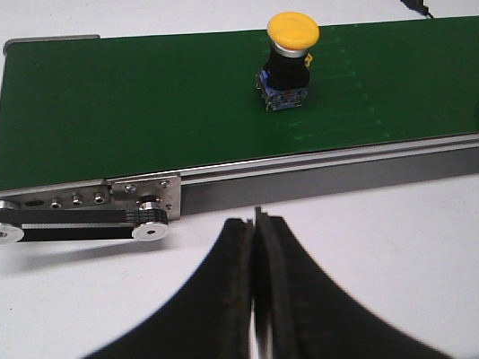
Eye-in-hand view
A straight line from the yellow button at (x=293, y=30) to the green conveyor belt at (x=110, y=107) would be 15.5 cm long.
The estimated width of the yellow button at (x=293, y=30) is 3.7 cm.
